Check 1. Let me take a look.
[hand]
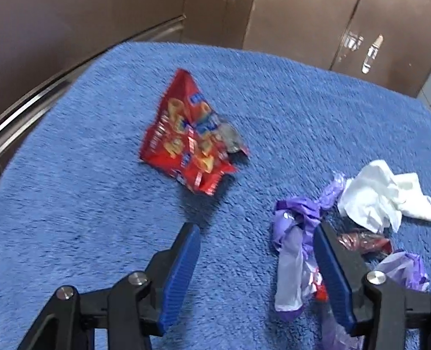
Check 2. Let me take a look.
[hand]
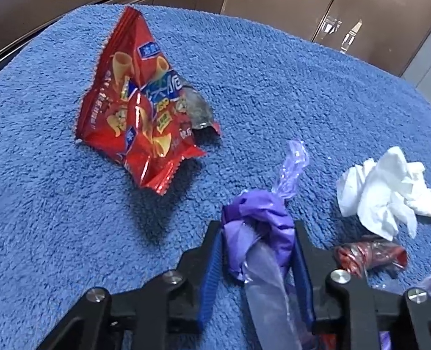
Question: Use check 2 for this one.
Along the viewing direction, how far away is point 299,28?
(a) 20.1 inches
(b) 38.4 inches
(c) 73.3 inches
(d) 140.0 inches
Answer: b

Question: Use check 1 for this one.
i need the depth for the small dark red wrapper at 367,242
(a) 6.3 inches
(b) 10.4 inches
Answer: a

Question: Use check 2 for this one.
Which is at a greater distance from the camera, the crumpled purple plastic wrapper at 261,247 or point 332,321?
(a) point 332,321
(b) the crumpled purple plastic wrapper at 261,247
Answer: b

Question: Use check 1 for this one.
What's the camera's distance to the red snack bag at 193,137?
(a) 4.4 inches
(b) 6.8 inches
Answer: b

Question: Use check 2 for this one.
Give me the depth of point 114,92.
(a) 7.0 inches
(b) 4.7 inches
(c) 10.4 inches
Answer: b

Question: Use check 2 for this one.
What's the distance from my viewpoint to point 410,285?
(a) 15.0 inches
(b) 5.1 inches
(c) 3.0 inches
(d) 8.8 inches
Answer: b

